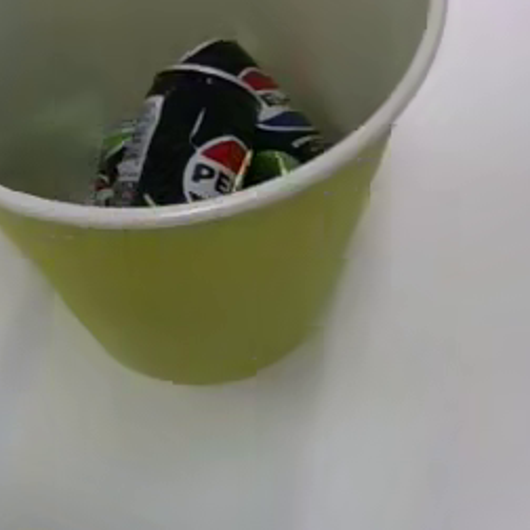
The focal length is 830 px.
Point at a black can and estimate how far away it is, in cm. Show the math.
Position in the image: (186, 137)
Endpoints: (133, 134), (250, 151)
Size in the image = √((250 - 133)² + (151 - 134)²) = 118 px
Physical size ≈ 5.1 cm
Distance = focal length × physical size / size in the image = 830 × 5.1 / 118 = 35.9 cm
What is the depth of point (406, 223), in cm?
50.2
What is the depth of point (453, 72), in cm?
56.1
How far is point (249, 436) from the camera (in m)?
0.437
